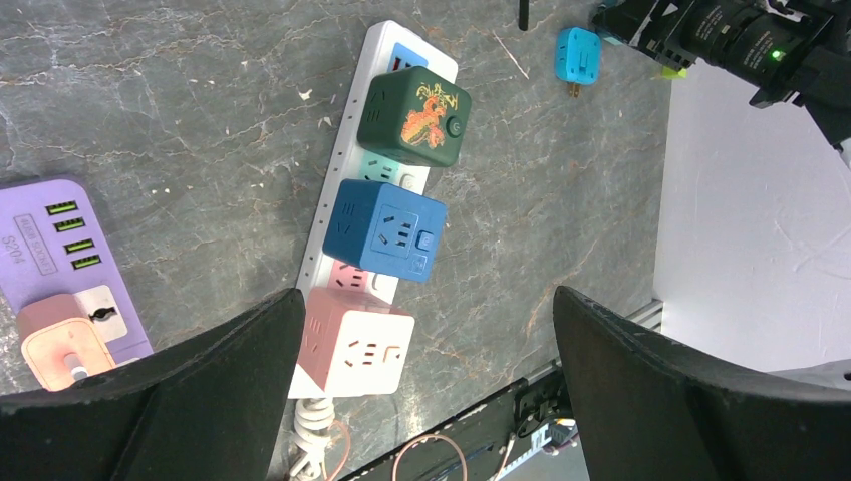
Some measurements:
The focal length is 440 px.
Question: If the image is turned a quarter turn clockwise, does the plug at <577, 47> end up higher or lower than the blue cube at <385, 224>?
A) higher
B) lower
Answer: B) lower

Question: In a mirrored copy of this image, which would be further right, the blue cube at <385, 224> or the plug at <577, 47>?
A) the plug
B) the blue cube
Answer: B) the blue cube

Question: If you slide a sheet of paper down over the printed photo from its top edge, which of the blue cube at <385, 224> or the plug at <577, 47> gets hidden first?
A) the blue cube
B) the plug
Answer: B) the plug

